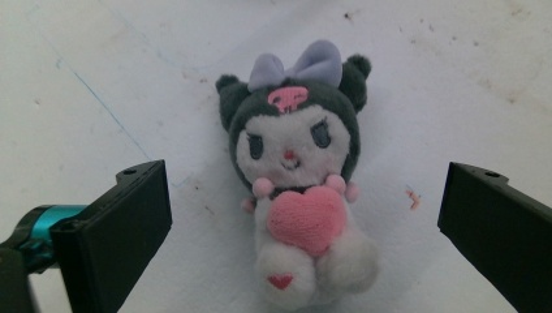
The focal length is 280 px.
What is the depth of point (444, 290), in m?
0.14
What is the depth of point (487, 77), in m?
0.18
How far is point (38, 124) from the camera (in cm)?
19.4
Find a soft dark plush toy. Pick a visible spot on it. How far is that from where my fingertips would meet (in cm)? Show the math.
Where the fingertips would meet: pixel (300, 175), depth: about 11.4 cm
Soft dark plush toy: pixel (288, 112), depth: about 12.4 cm
Forward = object depth - fingertip depth = 12.4 - 11.4 = 1.0 cm
Right of the fingertips: about -0.4 cm
Down from the fingertips: about -2.7 cm
Distance = sqrt(forward^2 + right^2 + down^2) = sqrt(1.0^2 + (-0.4)^2 + (-2.7)^2) = 2.9 cm
